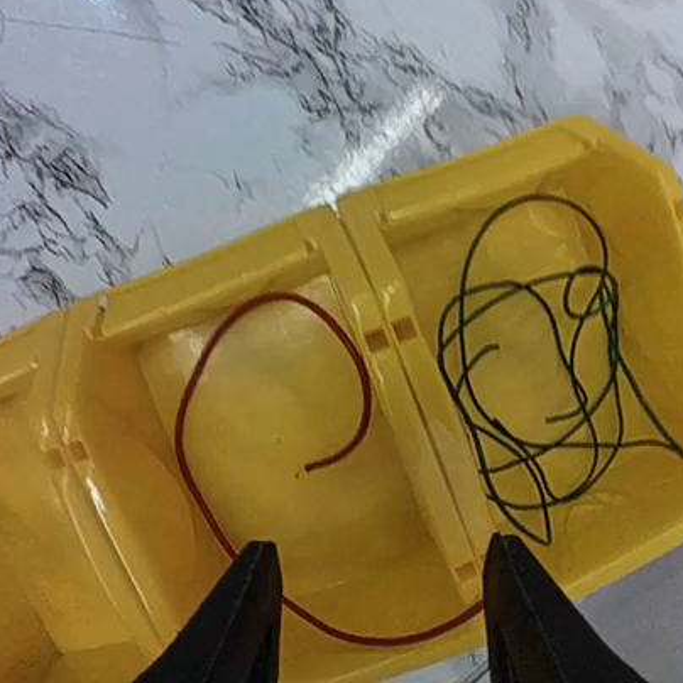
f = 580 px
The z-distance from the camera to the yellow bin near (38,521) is 24.6 centimetres.
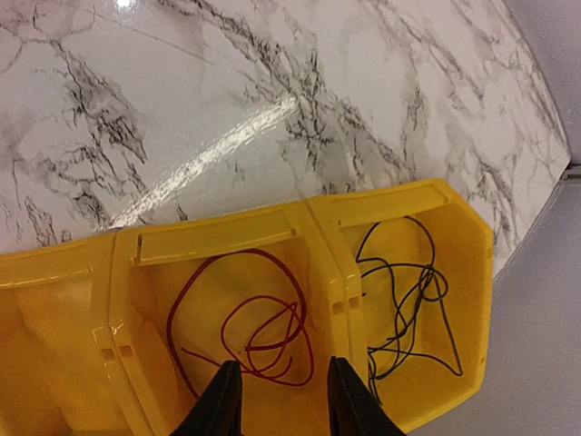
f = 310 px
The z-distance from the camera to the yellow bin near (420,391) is 20.7 centimetres.
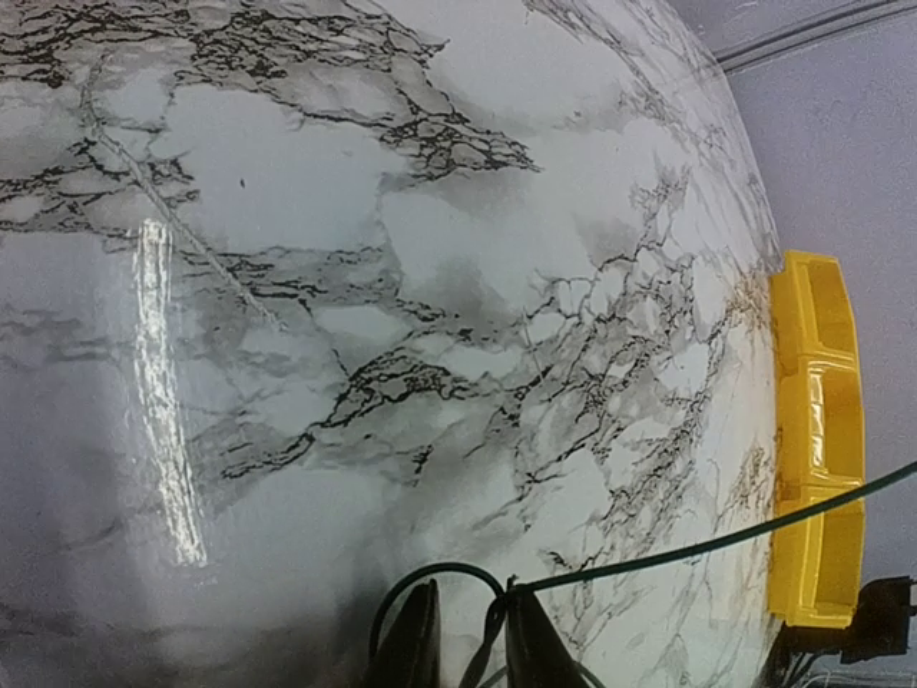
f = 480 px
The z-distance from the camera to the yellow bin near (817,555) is 30.9 centimetres.
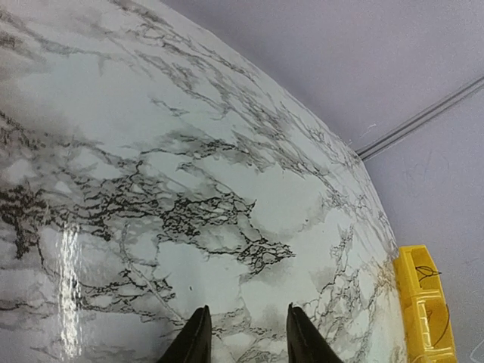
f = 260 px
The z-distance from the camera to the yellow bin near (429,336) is 31.9 centimetres.
